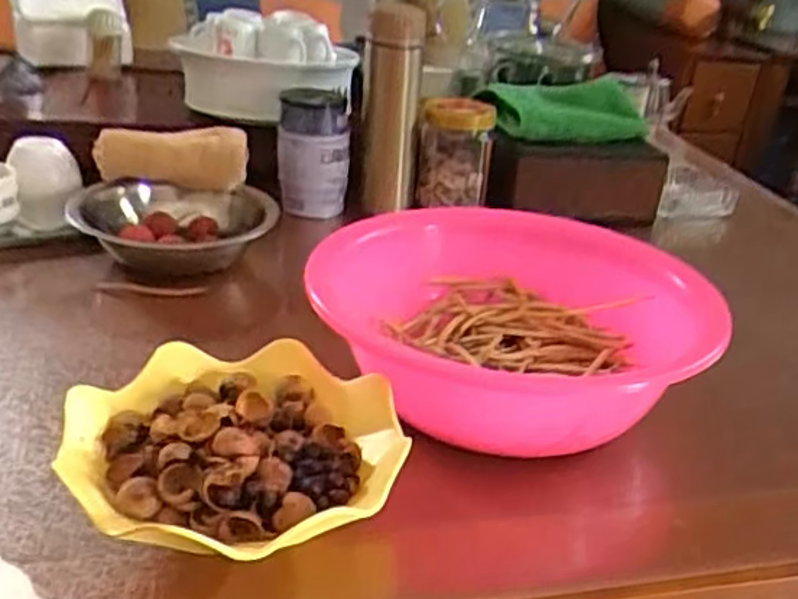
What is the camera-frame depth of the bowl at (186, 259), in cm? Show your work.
Edge pixels: (64, 213), (276, 224)
Real size parallel to the image plane ~ 22.0 cm
Size in pixels = sqrt((276 - 64)**2 + (224 - 213)**2) = 212 px
Focal length ~ 820 px
Depth = focal length * real size / size in pixels = 820 * 22.0 / 212 = 85.1 cm
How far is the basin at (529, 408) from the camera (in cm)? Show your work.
Edge pixels: (303, 272), (730, 342)
Real size parallel to the image plane ~ 35.0 cm
Size in pixels = sqrt((730 - 303)**2 + (342 - 272)**2) = 433 px
Depth = focal length * real size / size in pixels = 820 * 35.0 / 433 = 66.3 cm
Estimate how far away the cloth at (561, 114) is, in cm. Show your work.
Edge pixels: (496, 128), (646, 121)
Real size parallel to the image plane ~ 20.6 cm
Size in pixels = sqrt((646 - 496)**2 + (128 - 121)**2) = 150 px
Depth = focal length * real size / size in pixels = 820 * 20.6 / 150 = 112.6 cm
